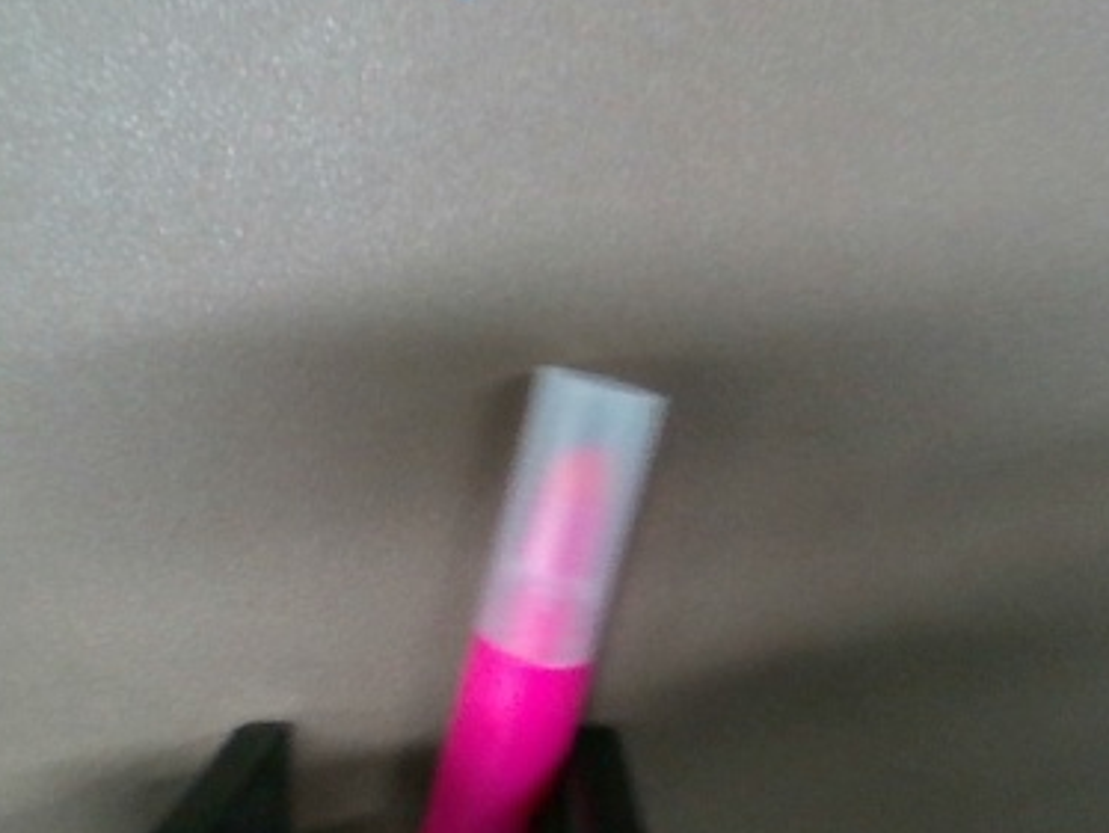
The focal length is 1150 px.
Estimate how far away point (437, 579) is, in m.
0.15
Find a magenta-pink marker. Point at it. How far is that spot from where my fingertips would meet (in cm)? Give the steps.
Where the fingertips would meet: pixel (417, 787), depth ≈ 16.4 cm
Magenta-pink marker: pixel (588, 431), depth ≈ 13.0 cm
Forward = object depth - fingertip depth = 13.0 - 16.4 = -3.4 cm
Right of the fingertips ≈ 2.2 cm
Down from the fingertips ≈ -5.3 cm
Total distance = sqrt(forward^2 + right^2 + down^2) = sqrt((-3.4)^2 + 2.2^2 + (-5.3)^2) = 6.7 cm
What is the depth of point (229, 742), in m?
0.15
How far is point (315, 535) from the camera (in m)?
0.15
